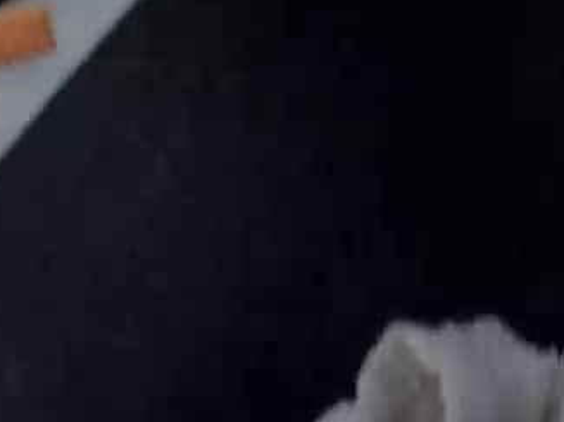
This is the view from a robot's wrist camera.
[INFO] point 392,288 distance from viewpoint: 28.2 centimetres.
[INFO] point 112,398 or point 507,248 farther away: Point 112,398.
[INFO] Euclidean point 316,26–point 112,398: 16.1 centimetres.
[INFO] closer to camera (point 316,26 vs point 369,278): Point 369,278.
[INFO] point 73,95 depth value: 47.2 centimetres.
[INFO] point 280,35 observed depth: 37.7 centimetres.
